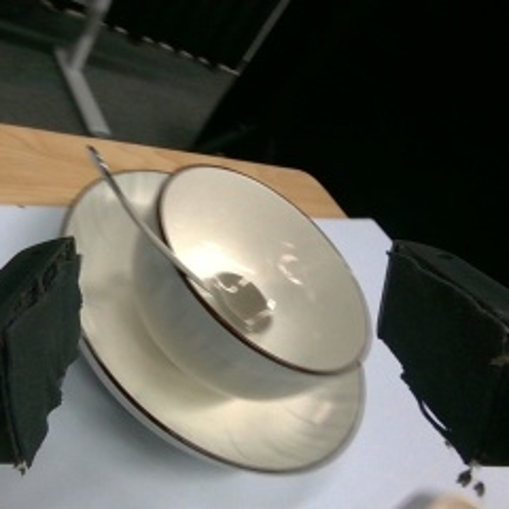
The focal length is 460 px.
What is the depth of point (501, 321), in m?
0.071
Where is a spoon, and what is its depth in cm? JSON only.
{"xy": [234, 291], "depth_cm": 23.5}
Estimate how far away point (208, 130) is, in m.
1.511
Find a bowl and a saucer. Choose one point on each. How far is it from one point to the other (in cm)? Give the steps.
Bowl: pixel (234, 230), depth ≈ 24.2 cm
Saucer: pixel (283, 433), depth ≈ 21.6 cm
Gap in the image plane ≈ 9.9 cm
Depth gap = 24.2 − 21.6 = 2.6 cm
Distance = √(gap in the image plane² + depth gap²) = √(9.9² + 2.6²) = 10.2 cm
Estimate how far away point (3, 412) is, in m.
0.068
